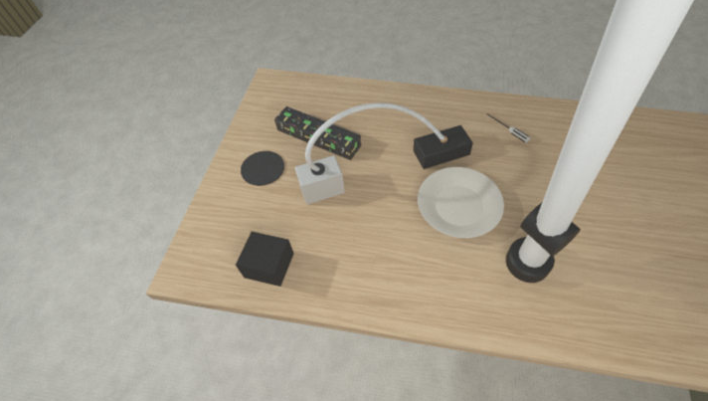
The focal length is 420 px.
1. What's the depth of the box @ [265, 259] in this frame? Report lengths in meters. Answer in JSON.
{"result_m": 0.756}
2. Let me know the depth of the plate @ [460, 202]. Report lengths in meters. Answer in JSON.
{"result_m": 0.861}
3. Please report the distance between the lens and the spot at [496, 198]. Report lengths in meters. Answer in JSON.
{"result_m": 0.846}
